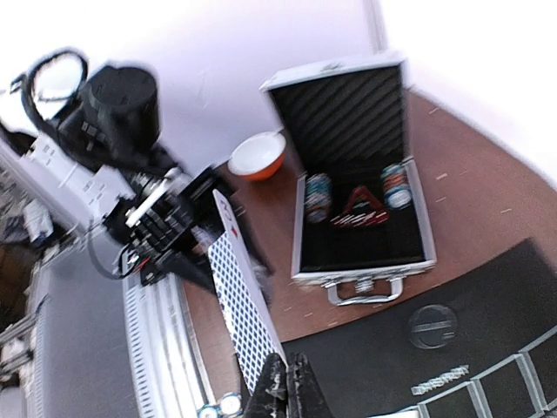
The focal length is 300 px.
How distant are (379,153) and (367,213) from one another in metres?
0.113

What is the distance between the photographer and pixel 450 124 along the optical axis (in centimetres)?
56.7

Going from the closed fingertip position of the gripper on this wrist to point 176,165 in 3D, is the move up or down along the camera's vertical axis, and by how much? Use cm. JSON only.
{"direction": "up", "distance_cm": 9.3}

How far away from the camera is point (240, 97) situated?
2.296 ft

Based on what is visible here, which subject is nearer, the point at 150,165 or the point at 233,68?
the point at 150,165

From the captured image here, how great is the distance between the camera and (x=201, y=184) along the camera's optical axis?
24.4cm

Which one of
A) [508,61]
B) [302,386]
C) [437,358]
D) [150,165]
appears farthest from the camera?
[508,61]

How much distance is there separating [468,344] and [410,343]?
82 millimetres

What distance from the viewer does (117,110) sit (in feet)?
0.605

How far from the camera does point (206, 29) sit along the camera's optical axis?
21.96 inches

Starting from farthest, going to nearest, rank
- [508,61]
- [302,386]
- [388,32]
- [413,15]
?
[388,32] > [413,15] > [508,61] > [302,386]

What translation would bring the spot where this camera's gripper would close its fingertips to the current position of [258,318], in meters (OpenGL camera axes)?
(-0.011, 0.014, -0.010)

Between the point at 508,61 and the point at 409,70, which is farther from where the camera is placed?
the point at 409,70

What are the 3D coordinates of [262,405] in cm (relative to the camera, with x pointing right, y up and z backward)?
(-0.5, -4.9, -6.1)

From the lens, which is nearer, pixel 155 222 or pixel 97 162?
pixel 155 222

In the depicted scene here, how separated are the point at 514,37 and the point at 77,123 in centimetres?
64.8

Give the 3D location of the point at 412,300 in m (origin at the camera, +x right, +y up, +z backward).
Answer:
(0.185, -0.133, -0.377)

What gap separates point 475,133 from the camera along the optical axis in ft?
1.733

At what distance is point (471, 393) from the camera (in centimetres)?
27.0

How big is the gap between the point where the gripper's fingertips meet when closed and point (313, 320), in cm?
34.3

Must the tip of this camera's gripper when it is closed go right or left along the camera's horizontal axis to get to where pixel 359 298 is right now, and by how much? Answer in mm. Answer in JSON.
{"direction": "right", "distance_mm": 110}

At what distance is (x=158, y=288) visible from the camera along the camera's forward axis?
53.8 cm

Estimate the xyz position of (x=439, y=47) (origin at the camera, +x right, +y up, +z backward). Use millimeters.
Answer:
(353, 359, -535)

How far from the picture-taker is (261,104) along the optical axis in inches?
28.94

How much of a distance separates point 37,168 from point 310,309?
74.9 cm

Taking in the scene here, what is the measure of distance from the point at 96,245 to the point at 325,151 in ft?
2.109

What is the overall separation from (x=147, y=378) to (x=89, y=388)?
167 mm
